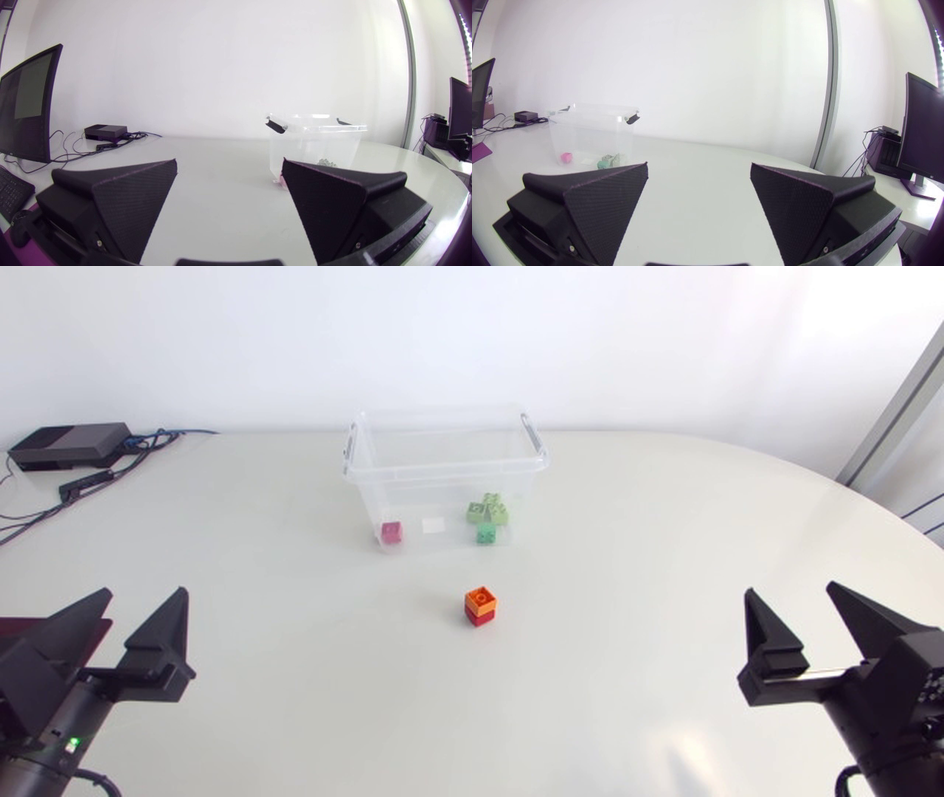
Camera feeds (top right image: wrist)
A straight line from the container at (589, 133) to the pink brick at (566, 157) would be 13.6 centimeters long.
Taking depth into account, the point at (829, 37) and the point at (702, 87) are 65.8 centimeters apart.
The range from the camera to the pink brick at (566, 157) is 36.9 centimeters.
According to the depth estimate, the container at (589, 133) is 35.9 centimeters from the camera.
